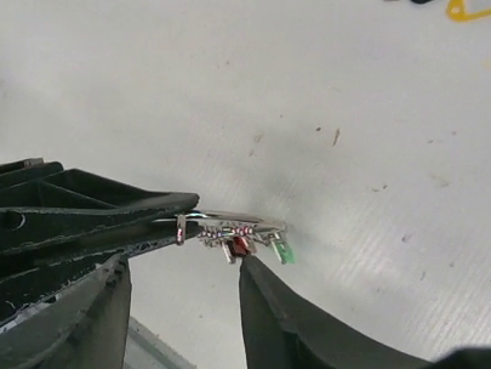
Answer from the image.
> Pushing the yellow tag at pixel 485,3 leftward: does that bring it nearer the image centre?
yes
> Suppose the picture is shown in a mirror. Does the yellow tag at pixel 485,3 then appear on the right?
no
